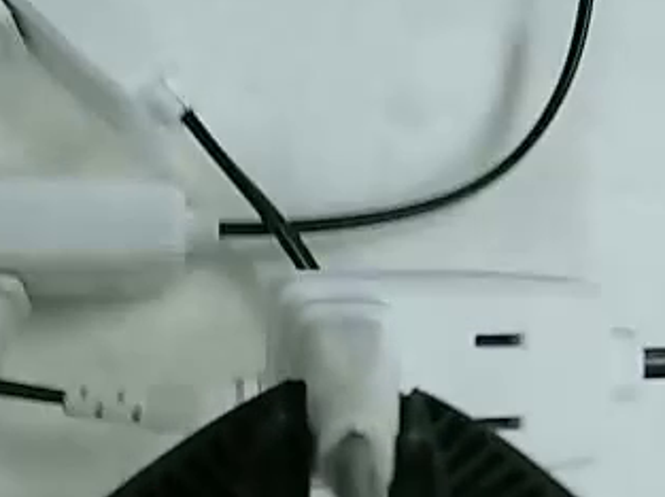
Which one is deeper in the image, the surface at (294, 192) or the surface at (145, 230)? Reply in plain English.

The surface at (294, 192).

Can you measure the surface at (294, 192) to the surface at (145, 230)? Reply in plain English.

Roughly 5.1 centimetres in a straight line.

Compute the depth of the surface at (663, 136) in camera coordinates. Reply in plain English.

About 26.2 centimetres from the camera.

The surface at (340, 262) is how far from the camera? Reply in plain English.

Roughly 24.1 centimetres from the viewpoint.

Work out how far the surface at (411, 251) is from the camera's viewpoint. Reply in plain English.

Close to 24.3 centimetres.

